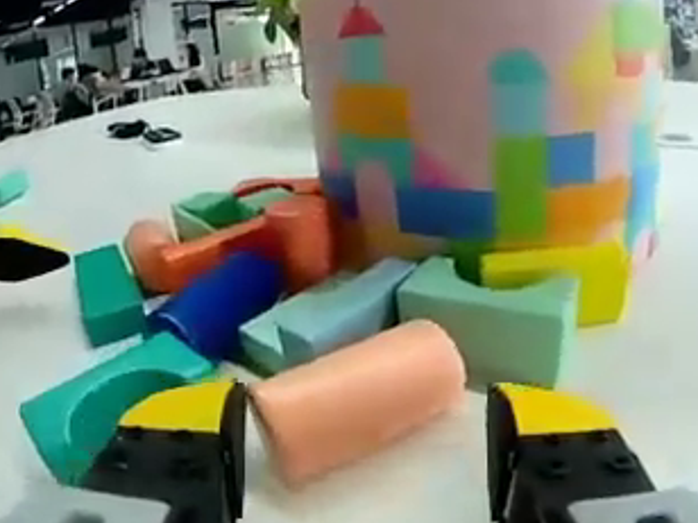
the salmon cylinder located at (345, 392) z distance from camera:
120 mm
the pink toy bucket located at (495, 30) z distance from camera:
143 mm
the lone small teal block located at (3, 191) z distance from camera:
433 mm
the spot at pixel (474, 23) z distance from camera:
144 mm
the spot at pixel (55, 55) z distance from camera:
4771 mm
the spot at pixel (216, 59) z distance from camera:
5183 mm
